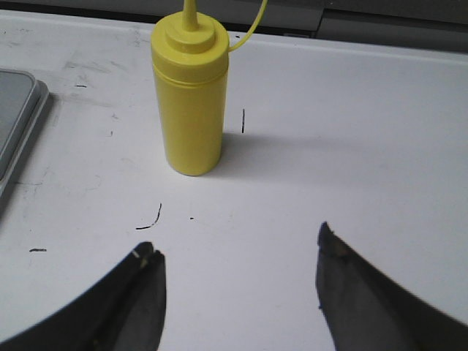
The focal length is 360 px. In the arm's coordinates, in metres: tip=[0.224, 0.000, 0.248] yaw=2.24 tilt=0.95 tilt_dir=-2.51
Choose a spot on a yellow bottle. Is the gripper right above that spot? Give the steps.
Yellow bottle: pixel (191, 47)
Where the gripper would land: below the image
Offset right in the image ≈ -0.029 m
Offset up in the image ≈ 0.182 m
Image right, in the arm's axes = (cos(yaw), sin(yaw)) = (cos(2.24), sin(2.24)) = (-0.620, 0.784)
Image up, in the arm's axes = (-sin(yaw), cos(yaw)) = (-0.784, -0.620)
Move = offset right · image right + offset up · image up = -0.029 · (-0.620, 0.784) + 0.182 · (-0.784, -0.620) = (-0.125, -0.136) m
Goal = tip + move = (0.224, 0.000) + (-0.125, -0.136) = (0.099, -0.136) m
Distance to move = √((-0.125)² + (-0.136)²) = 0.185 m
Lined up (within 0.02 m)? 0.185 ≥ 0.02, so no
